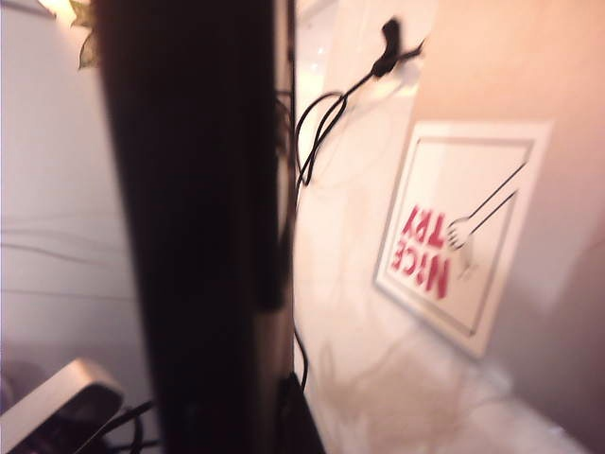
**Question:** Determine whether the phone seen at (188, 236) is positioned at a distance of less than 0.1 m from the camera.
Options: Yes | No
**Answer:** Yes

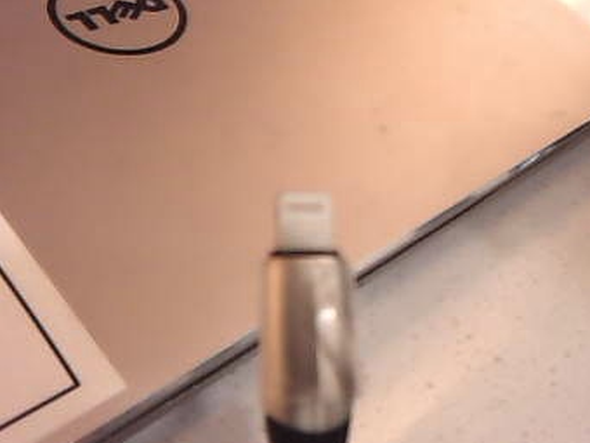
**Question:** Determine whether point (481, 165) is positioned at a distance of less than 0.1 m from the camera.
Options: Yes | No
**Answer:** No

